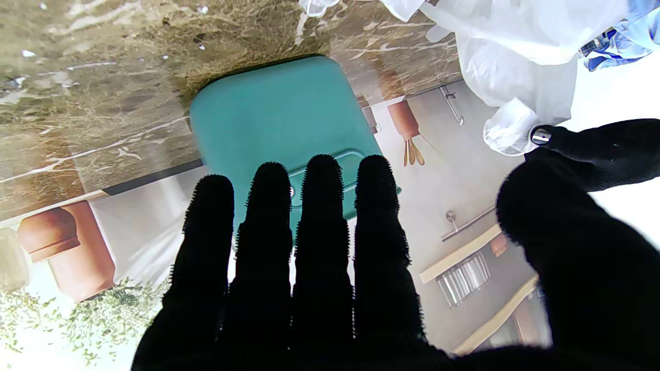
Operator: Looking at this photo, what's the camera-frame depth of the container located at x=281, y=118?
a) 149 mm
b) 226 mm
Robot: b) 226 mm
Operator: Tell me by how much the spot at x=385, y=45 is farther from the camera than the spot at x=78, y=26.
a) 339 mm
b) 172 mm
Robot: b) 172 mm
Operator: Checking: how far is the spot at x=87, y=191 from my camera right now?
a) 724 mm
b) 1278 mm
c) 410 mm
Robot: c) 410 mm
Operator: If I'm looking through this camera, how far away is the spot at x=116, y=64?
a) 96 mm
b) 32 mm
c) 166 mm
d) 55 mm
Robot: c) 166 mm
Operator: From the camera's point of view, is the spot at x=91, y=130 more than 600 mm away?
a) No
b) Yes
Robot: a) No
